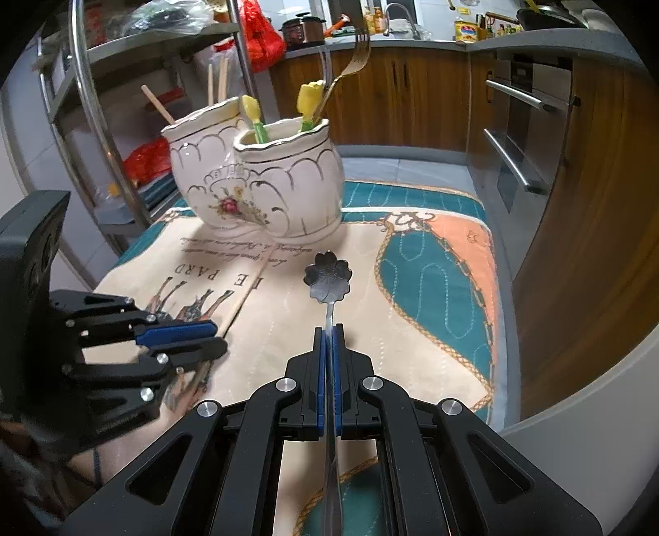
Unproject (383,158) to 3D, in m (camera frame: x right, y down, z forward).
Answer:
(0.344, -0.734, 1.496)

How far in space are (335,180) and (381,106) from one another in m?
1.408

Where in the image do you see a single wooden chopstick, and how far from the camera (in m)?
[247,290], 0.198 m

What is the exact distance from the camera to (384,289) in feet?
0.586

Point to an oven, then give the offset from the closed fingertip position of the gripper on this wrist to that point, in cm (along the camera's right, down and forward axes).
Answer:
(519,144), offset (55.2, -41.2, 38.8)

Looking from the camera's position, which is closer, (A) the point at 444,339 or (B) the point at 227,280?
(A) the point at 444,339

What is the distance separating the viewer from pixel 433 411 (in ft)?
0.223

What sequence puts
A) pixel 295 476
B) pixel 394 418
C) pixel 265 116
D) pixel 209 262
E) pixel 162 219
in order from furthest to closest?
pixel 265 116, pixel 162 219, pixel 209 262, pixel 295 476, pixel 394 418

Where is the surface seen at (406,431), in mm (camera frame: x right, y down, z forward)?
(21, 43, 57)

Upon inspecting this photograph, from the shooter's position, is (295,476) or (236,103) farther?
(236,103)

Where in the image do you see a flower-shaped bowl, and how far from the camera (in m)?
(328,276), 0.141 m

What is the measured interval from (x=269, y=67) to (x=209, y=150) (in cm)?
140.6

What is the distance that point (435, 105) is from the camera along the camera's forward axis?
44.30 inches

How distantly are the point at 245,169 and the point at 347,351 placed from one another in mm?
153

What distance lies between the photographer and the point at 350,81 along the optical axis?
1.160 meters

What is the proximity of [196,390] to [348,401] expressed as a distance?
0.122m

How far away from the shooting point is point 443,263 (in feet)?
0.605

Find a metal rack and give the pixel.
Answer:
[99, 123]

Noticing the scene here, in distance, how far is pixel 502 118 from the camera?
1.989 ft

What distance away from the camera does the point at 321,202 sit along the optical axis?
0.194m

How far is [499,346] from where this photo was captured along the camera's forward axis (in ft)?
1.934
